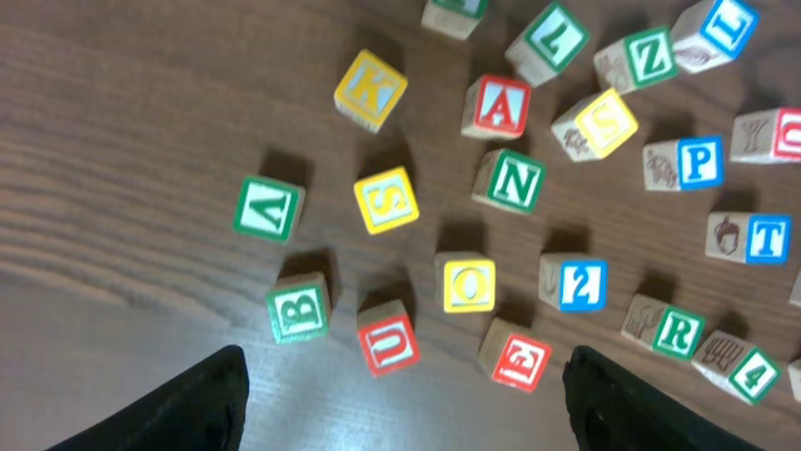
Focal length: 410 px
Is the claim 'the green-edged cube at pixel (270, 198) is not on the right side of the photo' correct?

yes

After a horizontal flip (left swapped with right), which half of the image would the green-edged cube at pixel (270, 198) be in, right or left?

right

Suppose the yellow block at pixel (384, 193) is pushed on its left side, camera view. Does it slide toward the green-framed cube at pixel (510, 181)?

yes

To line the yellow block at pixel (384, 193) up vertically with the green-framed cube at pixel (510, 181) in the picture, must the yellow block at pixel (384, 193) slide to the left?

no

